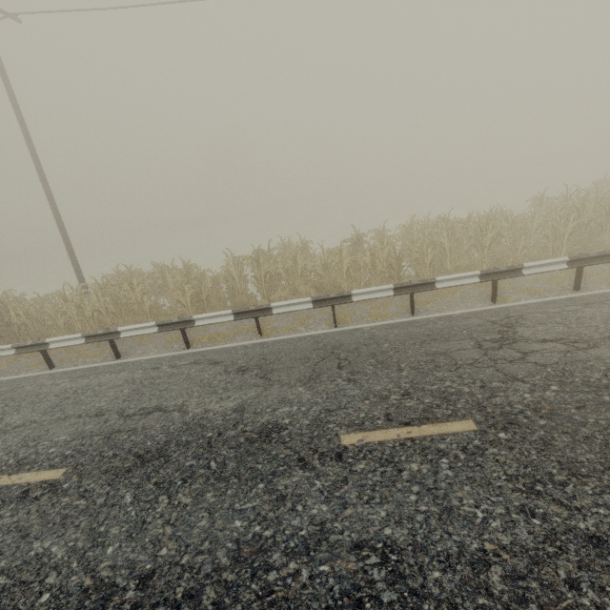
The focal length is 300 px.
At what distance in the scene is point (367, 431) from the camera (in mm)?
4219

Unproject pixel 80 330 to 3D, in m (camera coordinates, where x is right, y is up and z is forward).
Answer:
(-7.77, -0.87, 10.56)

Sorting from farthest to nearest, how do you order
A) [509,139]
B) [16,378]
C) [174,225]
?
[509,139]
[174,225]
[16,378]

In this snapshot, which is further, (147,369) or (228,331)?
(228,331)

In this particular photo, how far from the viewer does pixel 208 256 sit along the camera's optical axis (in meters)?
26.2

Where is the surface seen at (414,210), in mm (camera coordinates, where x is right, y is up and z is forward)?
(11143, 9683, 31141)

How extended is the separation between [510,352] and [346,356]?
2.90 meters

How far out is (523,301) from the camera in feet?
23.8

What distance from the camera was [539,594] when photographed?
2.42 m

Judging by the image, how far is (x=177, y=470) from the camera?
13.6ft

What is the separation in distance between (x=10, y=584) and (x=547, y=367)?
7.32 meters

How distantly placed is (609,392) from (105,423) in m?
7.83

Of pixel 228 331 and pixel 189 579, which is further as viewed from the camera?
pixel 228 331

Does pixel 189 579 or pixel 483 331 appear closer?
pixel 189 579

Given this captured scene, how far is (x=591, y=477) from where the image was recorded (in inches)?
124

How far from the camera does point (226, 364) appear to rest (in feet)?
22.1

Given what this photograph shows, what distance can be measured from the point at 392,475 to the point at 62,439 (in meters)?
5.40

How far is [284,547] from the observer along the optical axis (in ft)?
9.98

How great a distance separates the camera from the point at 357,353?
6238mm

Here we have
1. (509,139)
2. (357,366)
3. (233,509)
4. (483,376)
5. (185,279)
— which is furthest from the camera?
(509,139)

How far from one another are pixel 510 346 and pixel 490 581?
401 cm

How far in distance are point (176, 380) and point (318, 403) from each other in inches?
129
